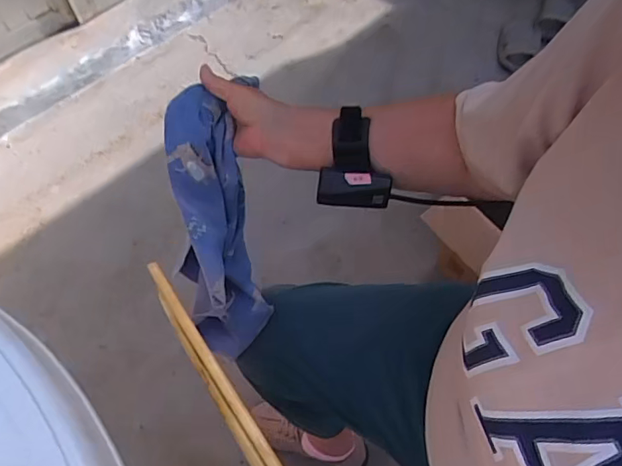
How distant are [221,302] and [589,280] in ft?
1.252

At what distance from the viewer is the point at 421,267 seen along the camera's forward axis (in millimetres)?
1104

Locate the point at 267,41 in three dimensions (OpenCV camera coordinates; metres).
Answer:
(-0.123, -0.548, 1.413)

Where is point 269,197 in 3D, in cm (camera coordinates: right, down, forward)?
(-8.3, -7.2, 100.3)

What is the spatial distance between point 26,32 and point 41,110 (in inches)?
8.42

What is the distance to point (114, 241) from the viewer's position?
3.957 feet

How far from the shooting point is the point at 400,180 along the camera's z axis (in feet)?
1.576

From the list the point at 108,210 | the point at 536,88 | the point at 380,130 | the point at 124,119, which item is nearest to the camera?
the point at 536,88

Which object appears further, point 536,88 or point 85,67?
point 85,67

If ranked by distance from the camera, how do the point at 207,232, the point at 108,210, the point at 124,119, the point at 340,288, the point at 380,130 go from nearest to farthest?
the point at 380,130
the point at 207,232
the point at 340,288
the point at 108,210
the point at 124,119

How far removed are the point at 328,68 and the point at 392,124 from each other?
1.008m

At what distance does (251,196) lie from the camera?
39.18 inches

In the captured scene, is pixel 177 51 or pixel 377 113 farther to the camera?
pixel 177 51

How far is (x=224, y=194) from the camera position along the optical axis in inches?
21.63

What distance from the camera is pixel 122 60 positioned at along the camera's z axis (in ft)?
4.631

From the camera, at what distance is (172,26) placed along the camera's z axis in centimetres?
142.7

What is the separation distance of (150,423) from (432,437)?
2.324 ft

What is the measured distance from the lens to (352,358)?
580 millimetres

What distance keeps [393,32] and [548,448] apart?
1.339 m

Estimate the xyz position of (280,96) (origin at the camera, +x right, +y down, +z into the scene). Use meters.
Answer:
(-0.088, -0.392, 1.424)

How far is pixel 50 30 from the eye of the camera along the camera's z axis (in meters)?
1.376

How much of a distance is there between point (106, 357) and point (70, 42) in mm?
889

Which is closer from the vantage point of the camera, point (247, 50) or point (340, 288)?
point (340, 288)
